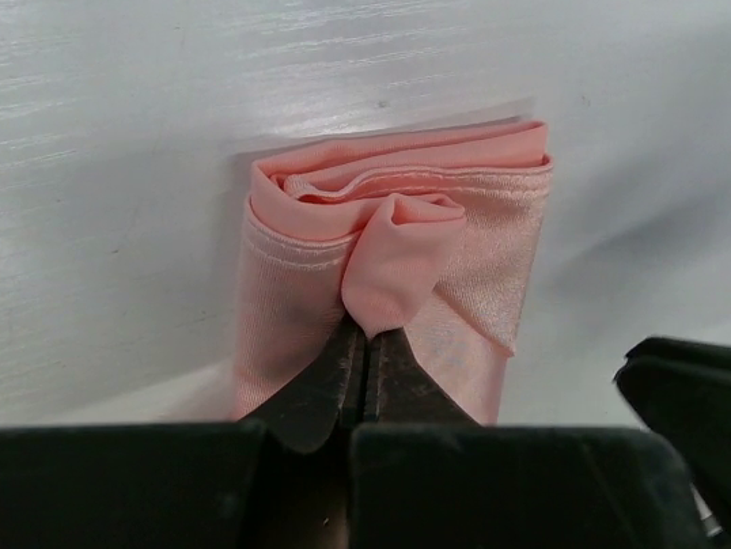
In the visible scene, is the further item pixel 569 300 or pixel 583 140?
pixel 569 300

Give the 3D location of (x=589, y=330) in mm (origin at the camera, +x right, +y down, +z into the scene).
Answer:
(88, 22, 204)

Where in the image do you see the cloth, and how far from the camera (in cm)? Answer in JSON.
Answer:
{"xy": [397, 261], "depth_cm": 12.1}

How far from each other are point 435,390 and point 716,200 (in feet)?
0.541

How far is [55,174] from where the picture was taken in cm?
10.7

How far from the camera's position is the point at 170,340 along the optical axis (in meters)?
0.137

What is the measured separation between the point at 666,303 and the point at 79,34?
22.1 centimetres

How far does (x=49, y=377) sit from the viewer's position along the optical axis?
130 millimetres

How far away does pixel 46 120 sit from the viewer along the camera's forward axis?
10.2cm

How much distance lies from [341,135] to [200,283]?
50 mm

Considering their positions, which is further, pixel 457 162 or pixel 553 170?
pixel 553 170

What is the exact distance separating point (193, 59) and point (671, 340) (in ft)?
0.457

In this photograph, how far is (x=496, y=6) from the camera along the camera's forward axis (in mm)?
122

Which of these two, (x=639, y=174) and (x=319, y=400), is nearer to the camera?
(x=319, y=400)

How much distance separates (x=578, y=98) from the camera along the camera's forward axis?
14.5 cm

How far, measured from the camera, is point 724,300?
0.767 feet

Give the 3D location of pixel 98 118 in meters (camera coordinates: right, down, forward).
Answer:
(-0.052, -0.030, 0.105)

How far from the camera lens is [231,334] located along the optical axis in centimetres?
14.3
